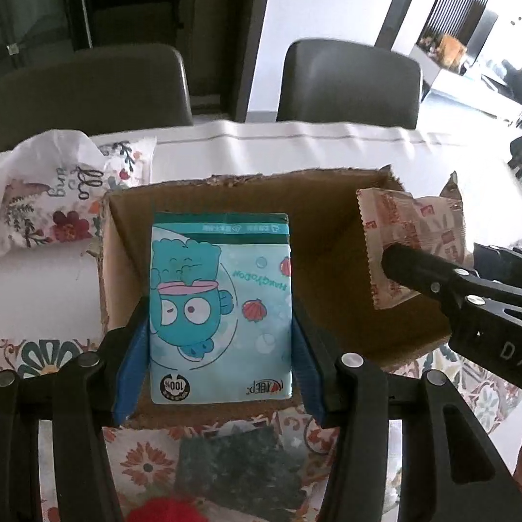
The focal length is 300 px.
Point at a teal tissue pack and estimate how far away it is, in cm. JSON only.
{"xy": [220, 311], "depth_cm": 9.9}
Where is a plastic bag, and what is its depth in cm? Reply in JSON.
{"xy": [62, 189], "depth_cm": 29.2}
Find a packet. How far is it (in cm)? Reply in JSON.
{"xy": [411, 238], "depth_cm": 12.8}
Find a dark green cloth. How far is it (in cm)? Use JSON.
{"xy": [242, 470], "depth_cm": 20.1}
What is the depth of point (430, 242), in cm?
12.2
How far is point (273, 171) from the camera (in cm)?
40.6
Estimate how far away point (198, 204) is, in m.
0.20
